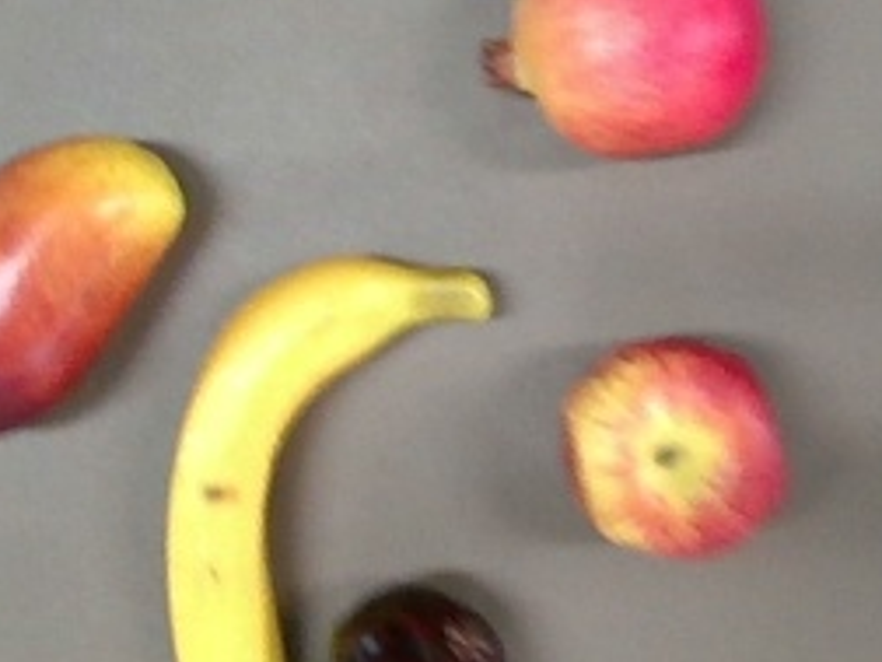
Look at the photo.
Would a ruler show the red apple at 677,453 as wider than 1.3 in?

Yes.

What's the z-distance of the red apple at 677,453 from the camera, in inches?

The red apple at 677,453 sits about 16.2 in away.

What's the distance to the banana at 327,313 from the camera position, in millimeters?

It's 447 mm away.

